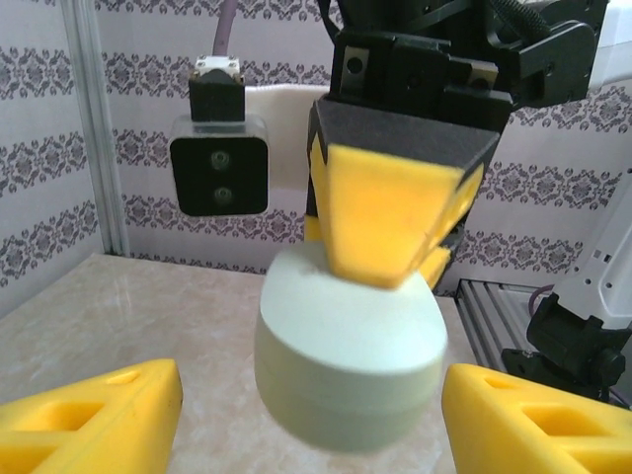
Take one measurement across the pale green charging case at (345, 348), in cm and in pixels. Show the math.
Actual size ≈ 3.5 cm
Edge pixels: (316, 446), (365, 286)
Size in the image = √((365 - 316)² + (446 - 286)²) = 167 px
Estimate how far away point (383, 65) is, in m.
0.140
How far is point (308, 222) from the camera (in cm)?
16.5
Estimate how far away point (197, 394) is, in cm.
47.1
